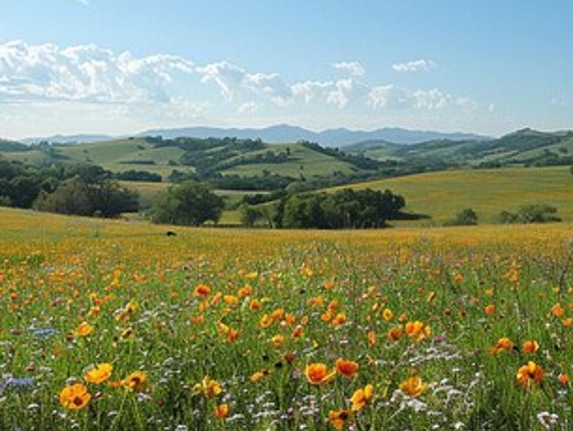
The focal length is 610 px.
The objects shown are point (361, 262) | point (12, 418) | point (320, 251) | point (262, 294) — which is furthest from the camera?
point (320, 251)

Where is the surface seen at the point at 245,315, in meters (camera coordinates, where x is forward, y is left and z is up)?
(5.25, 0.33, -0.85)

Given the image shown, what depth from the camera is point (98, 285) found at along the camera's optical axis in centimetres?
840

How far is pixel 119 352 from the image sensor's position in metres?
4.27

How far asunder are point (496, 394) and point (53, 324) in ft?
12.7

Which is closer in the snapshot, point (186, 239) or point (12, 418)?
point (12, 418)

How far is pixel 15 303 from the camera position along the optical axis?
675cm

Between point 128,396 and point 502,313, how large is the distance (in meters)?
3.24

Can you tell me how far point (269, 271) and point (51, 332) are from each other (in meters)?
4.52

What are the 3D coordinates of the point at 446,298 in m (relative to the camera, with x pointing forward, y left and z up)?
(6.04, -1.63, -0.84)

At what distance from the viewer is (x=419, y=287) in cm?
691

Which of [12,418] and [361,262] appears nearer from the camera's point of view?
[12,418]

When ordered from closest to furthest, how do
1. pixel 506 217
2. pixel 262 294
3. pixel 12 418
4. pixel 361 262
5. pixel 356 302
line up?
pixel 12 418, pixel 356 302, pixel 262 294, pixel 361 262, pixel 506 217

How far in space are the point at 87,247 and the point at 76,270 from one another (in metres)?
9.67

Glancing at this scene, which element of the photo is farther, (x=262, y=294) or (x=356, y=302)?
(x=262, y=294)

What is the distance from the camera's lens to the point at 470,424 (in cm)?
279

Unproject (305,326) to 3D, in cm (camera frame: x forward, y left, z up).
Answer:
(470, -16, -86)

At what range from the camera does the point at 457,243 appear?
56.8 ft

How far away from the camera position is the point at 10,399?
317 cm

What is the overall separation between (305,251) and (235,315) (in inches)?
275

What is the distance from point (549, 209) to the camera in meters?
66.7

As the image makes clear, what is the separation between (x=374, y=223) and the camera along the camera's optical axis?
233 feet

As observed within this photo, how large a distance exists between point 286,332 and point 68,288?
4454 millimetres
